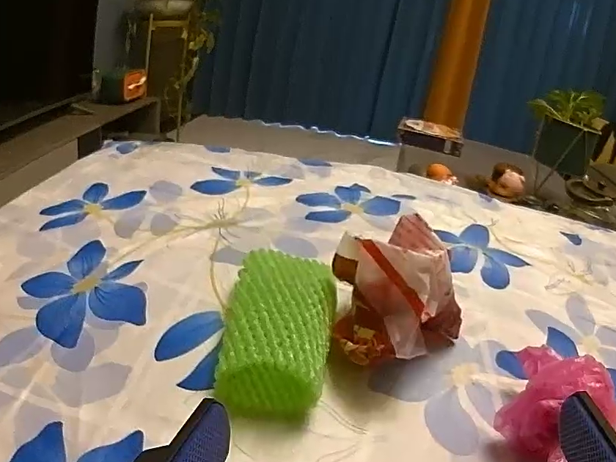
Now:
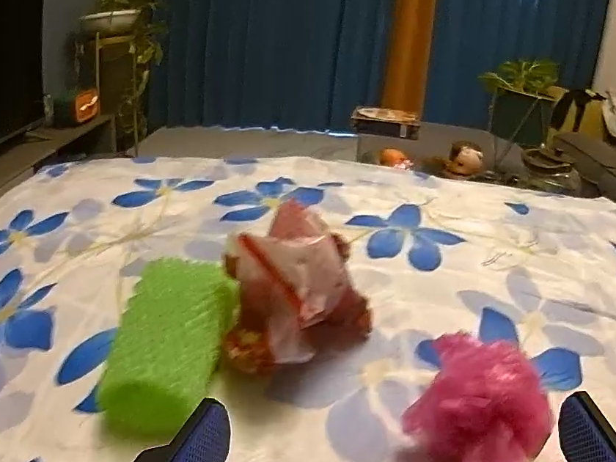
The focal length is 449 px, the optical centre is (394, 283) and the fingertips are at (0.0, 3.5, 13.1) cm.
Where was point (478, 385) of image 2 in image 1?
[571, 389]
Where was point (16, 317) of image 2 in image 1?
[102, 289]
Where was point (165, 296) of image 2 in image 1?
[277, 287]
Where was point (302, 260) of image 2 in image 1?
[426, 269]
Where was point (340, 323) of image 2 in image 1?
[436, 328]
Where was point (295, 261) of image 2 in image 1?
[419, 269]
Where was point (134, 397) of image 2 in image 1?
[249, 379]
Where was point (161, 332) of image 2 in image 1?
[283, 320]
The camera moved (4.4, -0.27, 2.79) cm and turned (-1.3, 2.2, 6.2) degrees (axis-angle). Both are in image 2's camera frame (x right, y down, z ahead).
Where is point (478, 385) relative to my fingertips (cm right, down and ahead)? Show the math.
Same point in image 1: (571, 389)
Lens distortion: too large to triangulate
Depth by eye ≈ 15.8 cm
Right of the camera ≈ 3.1 cm
Down from the camera ≈ 3.7 cm
From the fingertips = (right, down, depth) - fingertips = (3.1, 3.7, 15.8) - (0.0, 3.5, 13.1) = (3.1, 0.2, 2.7) cm
Between the fingers? no
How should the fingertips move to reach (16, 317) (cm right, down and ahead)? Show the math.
Same point in image 1: (102, 289)
Lens distortion: too large to triangulate
Depth by eye ≈ 20.6 cm
Right of the camera ≈ -23.8 cm
Down from the camera ≈ 2.1 cm
From the fingertips = (right, down, depth) - fingertips = (-23.8, 2.1, 20.6) - (0.0, 3.5, 13.1) = (-23.8, -1.4, 7.5) cm
Between the fingers? no
